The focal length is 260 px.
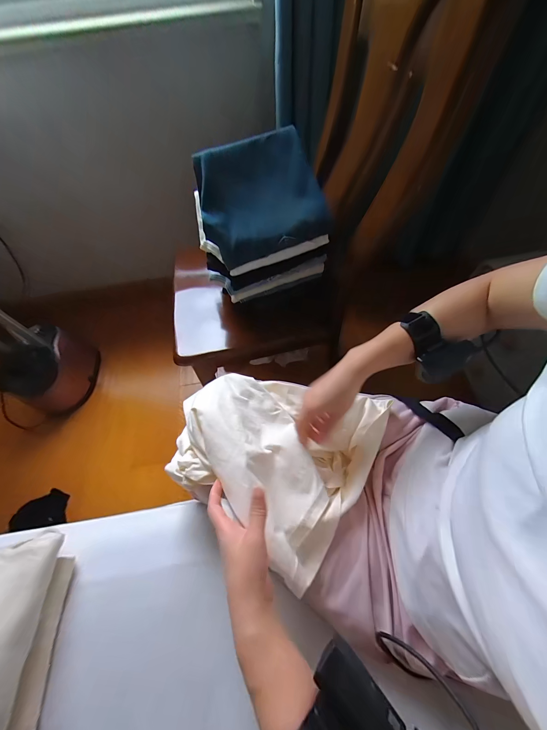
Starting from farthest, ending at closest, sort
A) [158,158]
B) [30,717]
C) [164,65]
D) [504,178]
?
1. [158,158]
2. [504,178]
3. [164,65]
4. [30,717]

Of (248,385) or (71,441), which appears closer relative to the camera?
(248,385)

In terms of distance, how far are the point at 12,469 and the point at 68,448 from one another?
0.638 feet

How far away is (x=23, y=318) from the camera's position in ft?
3.210

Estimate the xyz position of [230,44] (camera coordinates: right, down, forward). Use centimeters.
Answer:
(-10.2, -76.3, 63.1)

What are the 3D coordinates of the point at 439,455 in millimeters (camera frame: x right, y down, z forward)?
(219, 119, 349)

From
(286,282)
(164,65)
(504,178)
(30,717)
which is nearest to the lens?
(30,717)

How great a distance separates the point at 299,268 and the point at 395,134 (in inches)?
11.62

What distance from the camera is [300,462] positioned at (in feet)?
1.255

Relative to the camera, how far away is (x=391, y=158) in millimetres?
562

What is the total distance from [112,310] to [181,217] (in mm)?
839

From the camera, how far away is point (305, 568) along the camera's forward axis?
1.119 feet

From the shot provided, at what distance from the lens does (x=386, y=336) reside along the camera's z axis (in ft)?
1.158

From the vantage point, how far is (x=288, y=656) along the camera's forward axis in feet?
0.745

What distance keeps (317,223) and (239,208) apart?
0.162 meters

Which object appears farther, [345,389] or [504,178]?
[504,178]

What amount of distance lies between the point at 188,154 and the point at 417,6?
3.489 feet

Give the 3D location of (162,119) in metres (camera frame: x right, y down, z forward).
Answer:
(-0.426, -0.941, 1.015)

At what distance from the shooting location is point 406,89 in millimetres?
398

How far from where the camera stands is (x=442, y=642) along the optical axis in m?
0.285

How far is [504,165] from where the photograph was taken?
2.909ft

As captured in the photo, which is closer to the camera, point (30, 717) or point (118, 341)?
point (30, 717)

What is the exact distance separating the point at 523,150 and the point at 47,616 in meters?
1.577
